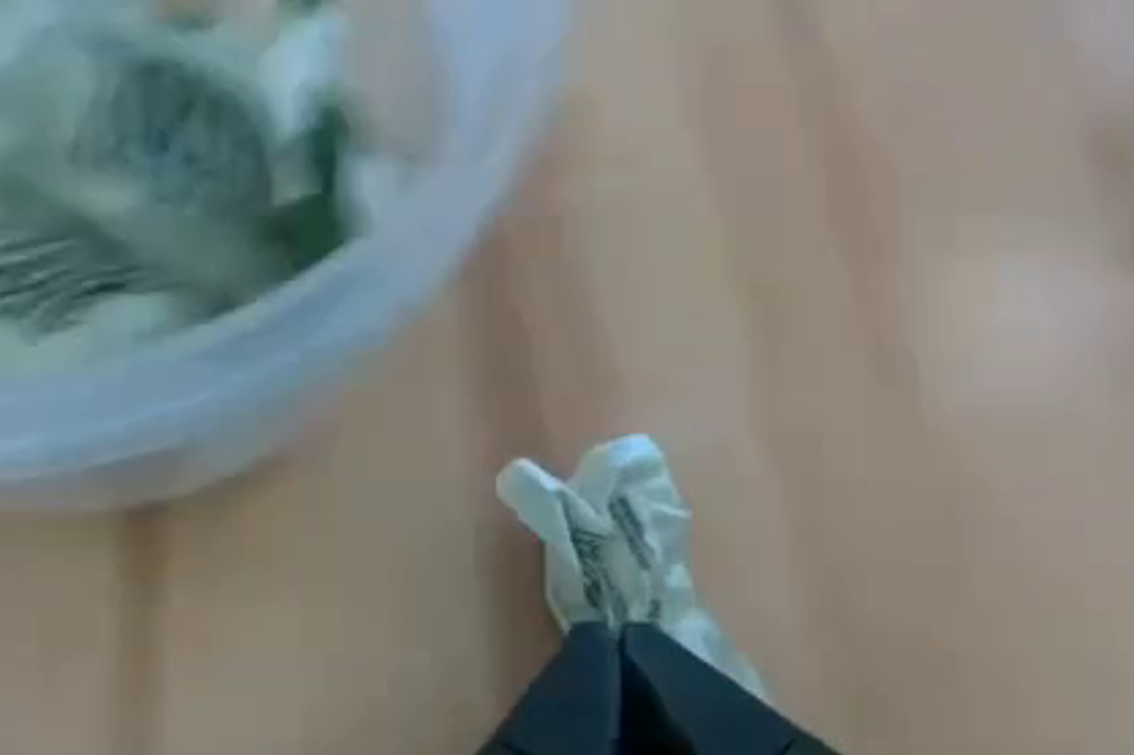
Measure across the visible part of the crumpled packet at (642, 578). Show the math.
Actual size ≈ 2.0 cm
Edges: (554, 617), (691, 557)
Size in pixels = sqrt((691 - 554)^2 + (617 - 557)^2) = 150 px
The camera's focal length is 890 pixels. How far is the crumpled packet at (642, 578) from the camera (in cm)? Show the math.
Distance = focal length * actual size / size in pixels = 890 * 2.0 / 150 = 11.9 cm
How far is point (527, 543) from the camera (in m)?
0.119
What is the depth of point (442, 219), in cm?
7.4
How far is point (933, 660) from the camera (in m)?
0.123
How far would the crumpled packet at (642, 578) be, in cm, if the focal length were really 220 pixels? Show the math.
Distance = focal length * actual size / size in pixels = 220 * 2.0 / 150 = 2.9 cm
